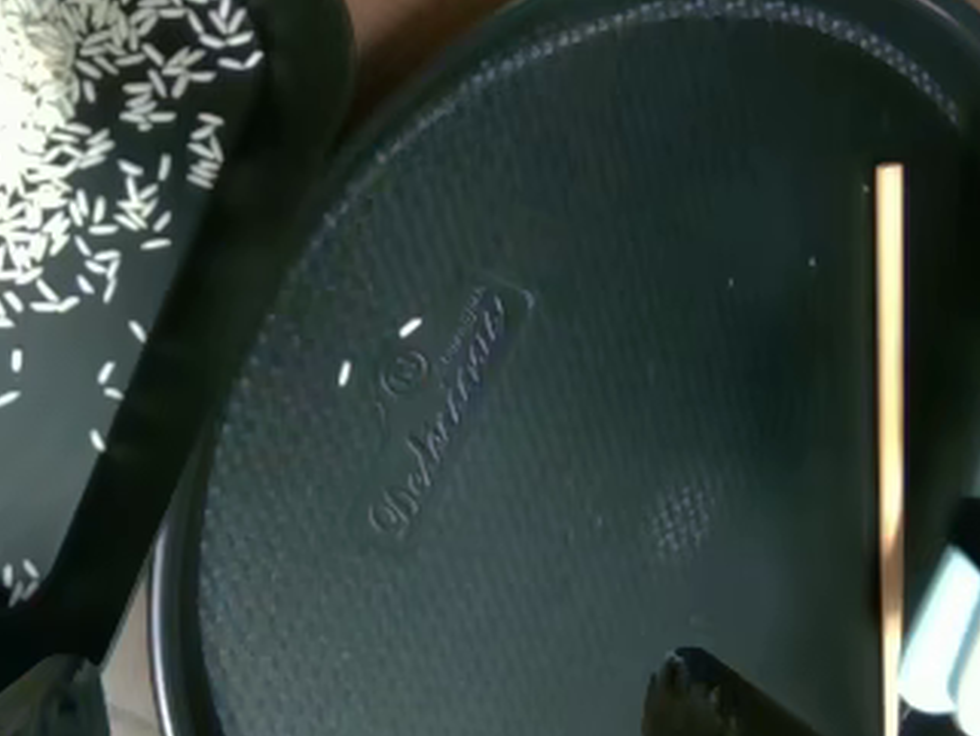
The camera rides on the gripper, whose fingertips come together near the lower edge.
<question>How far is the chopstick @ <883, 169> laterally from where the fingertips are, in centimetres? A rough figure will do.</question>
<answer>right by 17 cm</answer>
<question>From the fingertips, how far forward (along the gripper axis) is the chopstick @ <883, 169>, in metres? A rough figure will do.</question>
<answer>about 0.25 m</answer>
